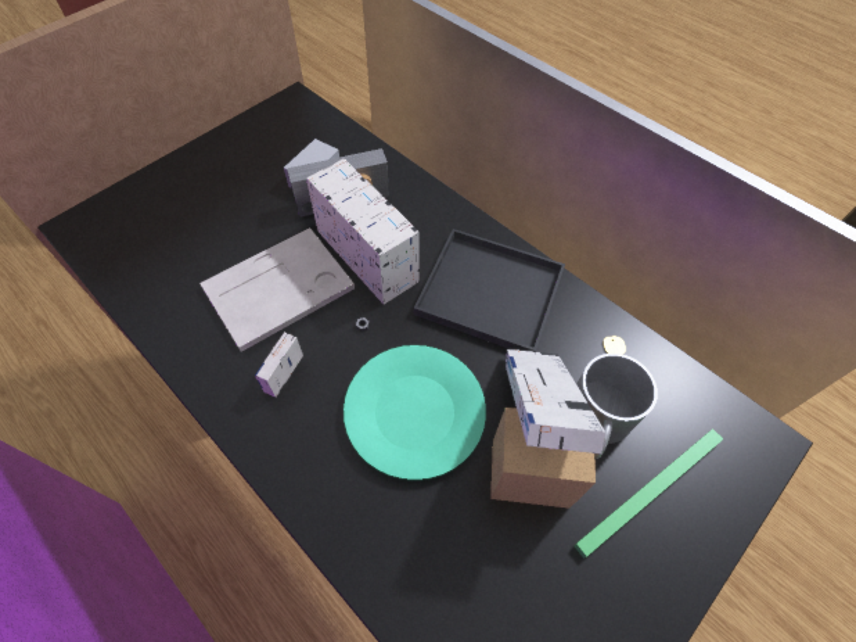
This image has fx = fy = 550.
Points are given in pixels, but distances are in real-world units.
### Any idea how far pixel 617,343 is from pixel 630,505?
0.22 m

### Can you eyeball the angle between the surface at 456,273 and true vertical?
90 deg

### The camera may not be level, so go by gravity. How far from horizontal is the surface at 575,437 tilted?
45 deg

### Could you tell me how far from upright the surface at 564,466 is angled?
90 deg

